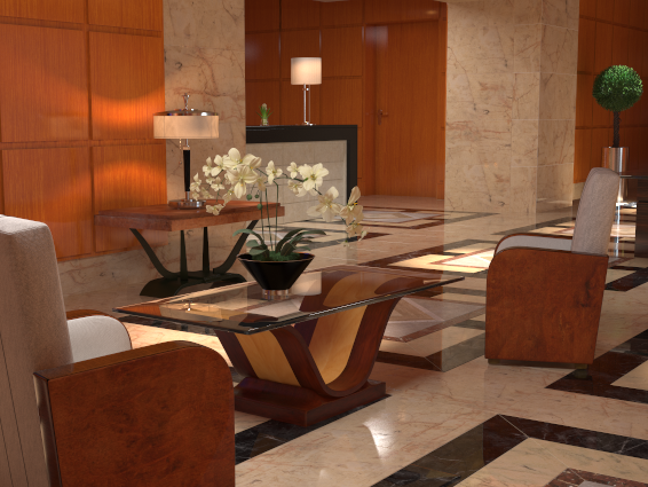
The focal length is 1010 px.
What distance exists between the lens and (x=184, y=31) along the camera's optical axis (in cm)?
792

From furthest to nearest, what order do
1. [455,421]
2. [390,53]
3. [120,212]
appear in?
[390,53]
[120,212]
[455,421]

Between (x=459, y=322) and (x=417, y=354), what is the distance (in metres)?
0.92

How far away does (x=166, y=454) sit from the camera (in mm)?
2793

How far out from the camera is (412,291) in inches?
174

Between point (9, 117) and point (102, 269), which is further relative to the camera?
point (102, 269)

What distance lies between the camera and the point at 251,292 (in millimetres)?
4328

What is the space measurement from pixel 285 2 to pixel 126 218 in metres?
10.6

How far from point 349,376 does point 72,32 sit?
3.69 metres

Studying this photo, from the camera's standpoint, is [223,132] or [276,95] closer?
[223,132]

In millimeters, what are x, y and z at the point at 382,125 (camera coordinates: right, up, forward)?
(934, 1878, 16287)

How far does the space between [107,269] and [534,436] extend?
13.8ft

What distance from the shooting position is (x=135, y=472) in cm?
274

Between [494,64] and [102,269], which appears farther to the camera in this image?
[494,64]

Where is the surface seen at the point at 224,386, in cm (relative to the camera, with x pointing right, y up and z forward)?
(-28, -41, 289)

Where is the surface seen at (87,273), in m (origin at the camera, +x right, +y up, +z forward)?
(-1.70, -0.21, 7.22)

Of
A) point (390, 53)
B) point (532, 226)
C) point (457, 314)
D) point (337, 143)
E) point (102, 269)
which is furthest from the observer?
point (390, 53)

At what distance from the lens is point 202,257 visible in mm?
8275

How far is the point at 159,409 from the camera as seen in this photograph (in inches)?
109

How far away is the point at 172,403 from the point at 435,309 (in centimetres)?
396

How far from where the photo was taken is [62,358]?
2.68m

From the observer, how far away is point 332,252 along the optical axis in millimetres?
9390

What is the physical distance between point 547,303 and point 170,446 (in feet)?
8.77
